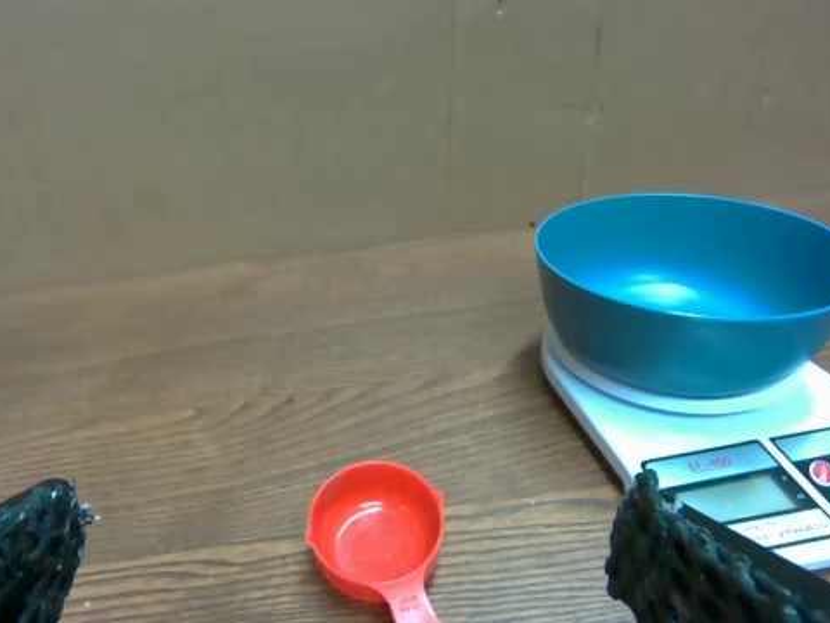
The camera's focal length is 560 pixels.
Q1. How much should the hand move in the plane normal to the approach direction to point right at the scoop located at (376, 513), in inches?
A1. right: 0.4, down: 5.9

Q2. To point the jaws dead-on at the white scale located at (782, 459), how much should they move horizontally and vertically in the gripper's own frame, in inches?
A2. right: 8.6, down: 4.7

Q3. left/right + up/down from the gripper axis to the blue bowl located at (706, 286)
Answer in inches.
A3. right: 9.4, down: 3.1

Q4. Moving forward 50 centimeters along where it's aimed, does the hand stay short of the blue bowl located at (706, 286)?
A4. No.

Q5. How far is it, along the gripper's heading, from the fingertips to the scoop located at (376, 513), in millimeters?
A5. 145

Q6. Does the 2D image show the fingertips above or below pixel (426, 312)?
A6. Below.

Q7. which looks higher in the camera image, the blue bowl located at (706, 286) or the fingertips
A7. The blue bowl located at (706, 286).

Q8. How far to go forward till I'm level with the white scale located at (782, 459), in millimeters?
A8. 152

